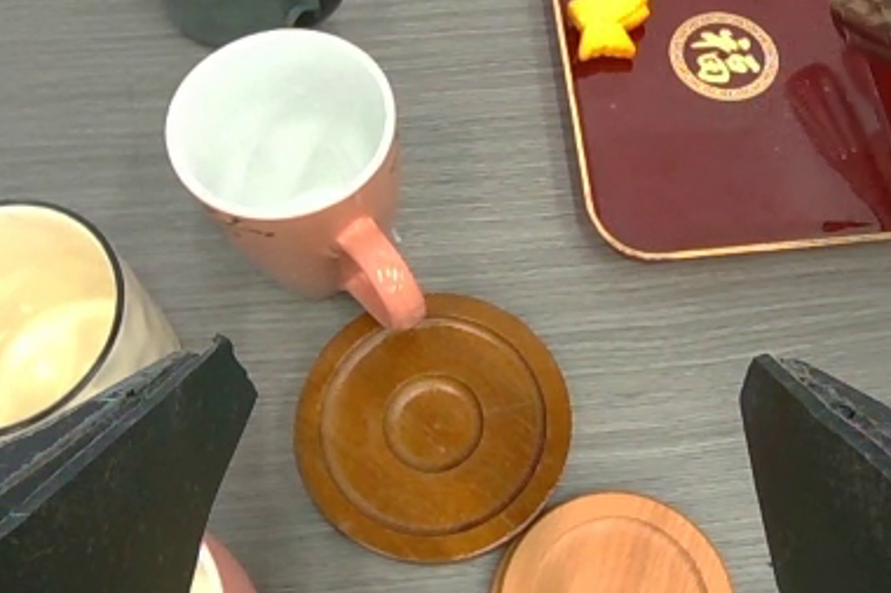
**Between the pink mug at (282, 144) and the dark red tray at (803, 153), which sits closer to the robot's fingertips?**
pink mug

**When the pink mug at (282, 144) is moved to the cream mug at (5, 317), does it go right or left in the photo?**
left

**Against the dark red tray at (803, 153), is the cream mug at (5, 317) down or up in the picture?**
down

